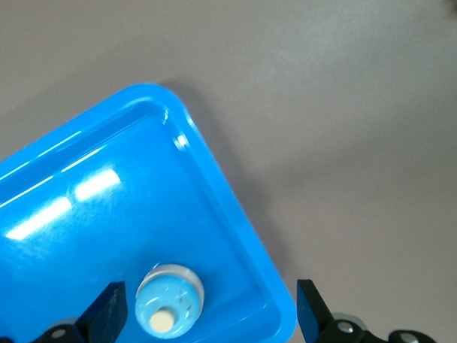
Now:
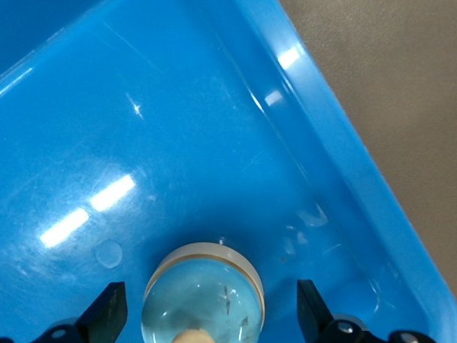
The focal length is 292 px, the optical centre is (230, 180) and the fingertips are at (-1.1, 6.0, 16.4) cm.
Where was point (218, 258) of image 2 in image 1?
[179, 274]
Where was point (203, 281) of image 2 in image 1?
[169, 287]
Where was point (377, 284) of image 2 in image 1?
[265, 294]
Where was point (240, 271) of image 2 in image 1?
[190, 281]
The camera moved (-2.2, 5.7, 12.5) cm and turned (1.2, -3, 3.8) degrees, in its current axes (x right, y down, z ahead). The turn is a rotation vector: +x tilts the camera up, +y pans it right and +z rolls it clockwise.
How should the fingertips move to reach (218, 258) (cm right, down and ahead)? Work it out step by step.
In image 1: (179, 274)
Lens distortion: small
Without the rotation = (179, 274) rotated by (-1.2, 3, -3.8) degrees = (201, 283)
Shift in y = 283 - 258 = 25 px
Pixels from centre = 283 - 180 = 103 px
Depth = (focal length * move down - pixels from centre * move ahead) / shift = (292 * 5.7 - 103 * 12.5) / 25 = (1664.4 - 1287.5) / 25 = 376.9 / 25 = 15.1 cm
Right of the camera = (x - centre x) * depth / focal length = (218 - 230) * 15.1 / 292 = -0.6 cm
Down from the camera = (y - centre y) * depth / focal length = (258 - 180) * 15.1 / 292 = 4.0 cm
Offset = (right, down, depth) - fingertips = (-0.6, 4.0, 15.1) - (-1.1, 6.0, 16.4) = (0.5, -2.0, -1.3) cm
Would closing now pinch that exact spot? no
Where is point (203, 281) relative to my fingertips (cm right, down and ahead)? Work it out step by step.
In image 1: (169, 287)
Lens distortion: small
Without the rotation = (169, 287) rotated by (-1.2, 3, -3.8) degrees = (192, 296)
Shift in y = 296 - 281 = 15 px
Pixels from centre = 296 - 180 = 116 px
Depth = (focal length * move down - pixels from centre * move ahead) / shift = (292 * 5.7 - 116 * 12.5) / 15 = (1664.4 - 1450) / 15 = 214.4 / 15 = 14.3 cm
Right of the camera = (x - centre x) * depth / focal length = (203 - 230) * 14.3 / 292 = -1.3 cm
Down from the camera = (y - centre y) * depth / focal length = (281 - 180) * 14.3 / 292 = 4.9 cm
Offset = (right, down, depth) - fingertips = (-1.3, 4.9, 14.3) - (-1.1, 6.0, 16.4) = (-0.2, -1.1, -2.1) cm
Would closing now pinch that exact spot? maybe
